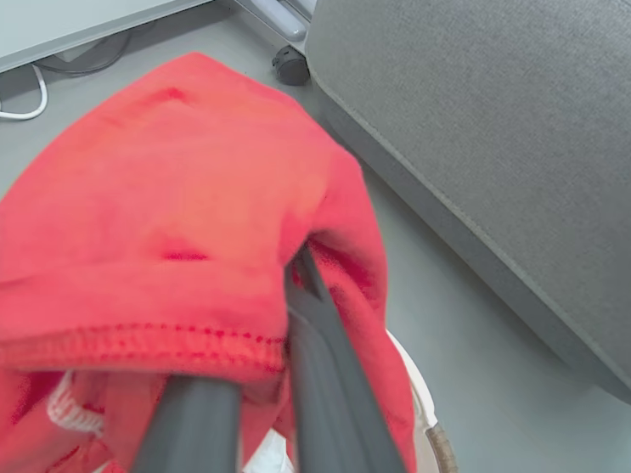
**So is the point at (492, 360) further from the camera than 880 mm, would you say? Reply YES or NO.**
NO

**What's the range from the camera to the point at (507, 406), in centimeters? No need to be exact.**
Maybe 48 cm.

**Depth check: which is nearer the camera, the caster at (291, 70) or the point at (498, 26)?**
the point at (498, 26)

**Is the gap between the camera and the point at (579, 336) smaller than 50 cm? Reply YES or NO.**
YES

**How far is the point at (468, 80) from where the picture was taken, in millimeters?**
Maybe 357 mm.

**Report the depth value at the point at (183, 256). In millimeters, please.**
About 75 mm.

